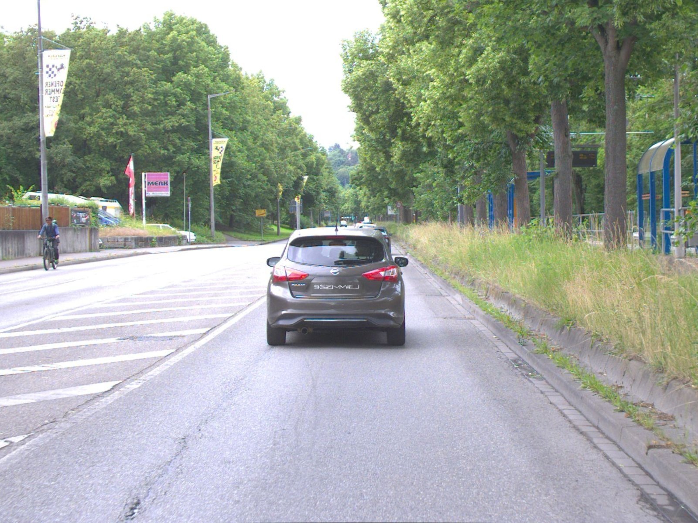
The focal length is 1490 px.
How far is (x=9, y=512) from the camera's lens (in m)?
7.68

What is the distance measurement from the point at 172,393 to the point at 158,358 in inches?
135

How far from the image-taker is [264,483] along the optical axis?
28.5ft

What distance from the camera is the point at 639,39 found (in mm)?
26365

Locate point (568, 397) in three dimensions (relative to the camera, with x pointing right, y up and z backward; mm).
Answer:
(1999, -1235, -13606)

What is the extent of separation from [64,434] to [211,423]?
1.41 meters

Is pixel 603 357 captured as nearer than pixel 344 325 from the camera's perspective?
Yes

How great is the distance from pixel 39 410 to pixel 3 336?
8356 millimetres

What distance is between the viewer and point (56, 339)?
1951 cm

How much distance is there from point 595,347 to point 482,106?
23449 mm

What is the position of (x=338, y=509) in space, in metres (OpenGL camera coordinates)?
(-0.06, -1.32, -8.04)

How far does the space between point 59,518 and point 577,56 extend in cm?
2259

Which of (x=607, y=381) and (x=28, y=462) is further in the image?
(x=607, y=381)

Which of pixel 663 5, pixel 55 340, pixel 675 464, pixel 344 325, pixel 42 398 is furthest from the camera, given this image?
pixel 663 5

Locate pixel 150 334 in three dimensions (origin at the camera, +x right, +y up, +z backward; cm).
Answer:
(-274, -101, -2064)

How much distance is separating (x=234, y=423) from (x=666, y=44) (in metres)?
17.5

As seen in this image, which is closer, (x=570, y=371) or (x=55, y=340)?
(x=570, y=371)

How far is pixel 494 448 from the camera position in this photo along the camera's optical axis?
405 inches

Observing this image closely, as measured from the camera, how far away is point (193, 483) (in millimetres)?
8673

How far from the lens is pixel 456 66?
34.7 meters

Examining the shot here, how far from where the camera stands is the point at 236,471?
9.16 metres

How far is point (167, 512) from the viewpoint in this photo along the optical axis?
26.0 feet

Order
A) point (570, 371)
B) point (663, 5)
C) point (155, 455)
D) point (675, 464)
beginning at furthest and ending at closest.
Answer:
point (663, 5), point (570, 371), point (155, 455), point (675, 464)
